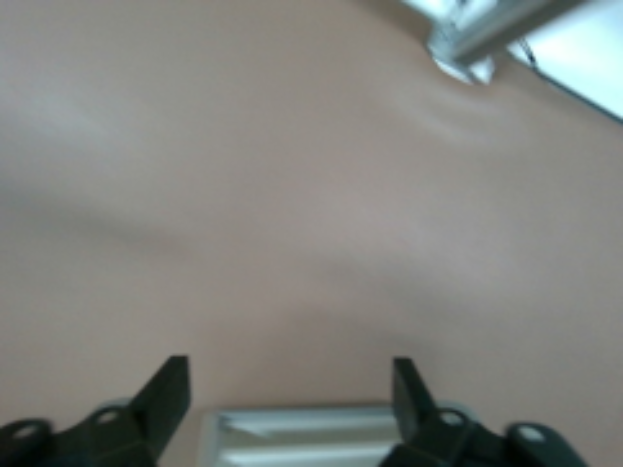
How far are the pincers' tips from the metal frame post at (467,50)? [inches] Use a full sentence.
Distance from the claw tips to the metal frame post at (467,50) is estimated at 15.6 in.
